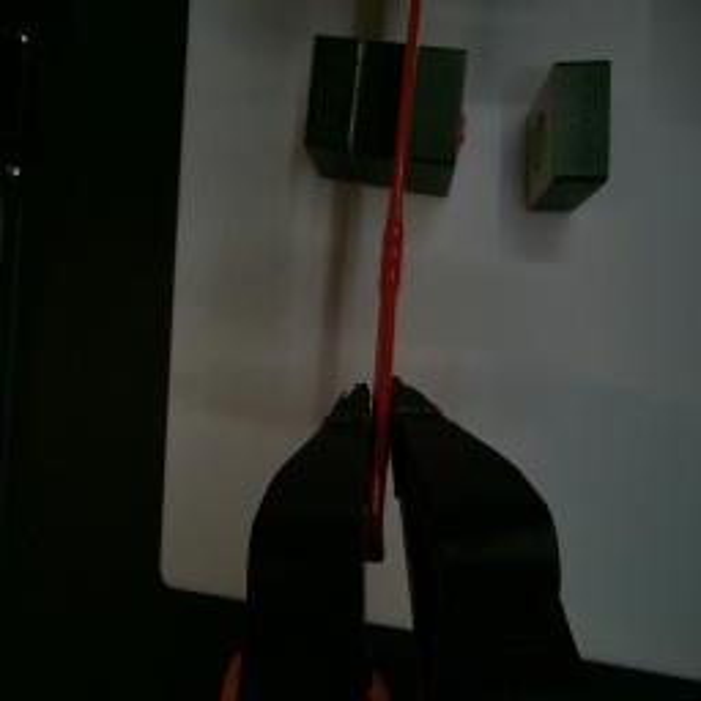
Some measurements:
pixel x=316, y=496 depth value (centimetres): 8.1
distance from camera to the single block at x=568, y=132 (centimetres): 16.0
spatial distance pixel x=154, y=371 to the single block at x=568, y=132 (centimetres): 20.7
distance camera to pixel x=466, y=412 (centimetres): 20.2
